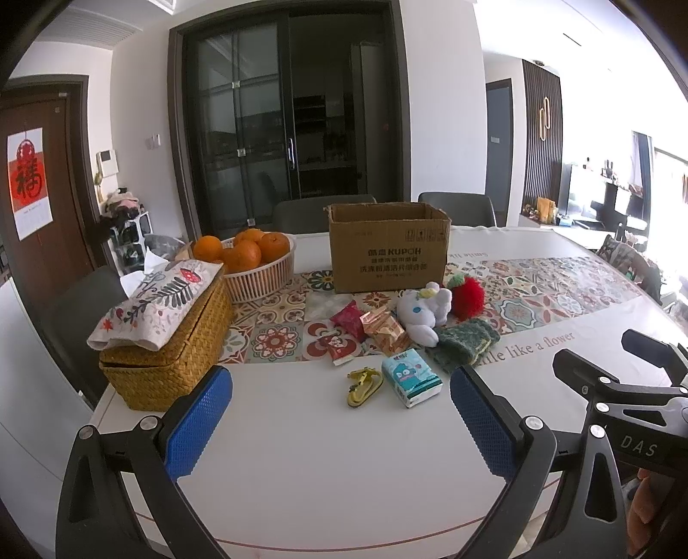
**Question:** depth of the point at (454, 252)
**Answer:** 0.69 m

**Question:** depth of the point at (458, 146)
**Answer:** 1.46 m

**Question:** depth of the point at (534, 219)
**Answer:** 2.23 m

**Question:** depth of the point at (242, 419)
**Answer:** 0.30 m

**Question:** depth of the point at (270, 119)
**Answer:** 1.40 m

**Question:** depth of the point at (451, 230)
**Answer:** 0.85 m

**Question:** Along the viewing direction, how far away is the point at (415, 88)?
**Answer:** 1.25 m

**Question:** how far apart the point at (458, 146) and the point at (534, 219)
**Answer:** 1.54 m

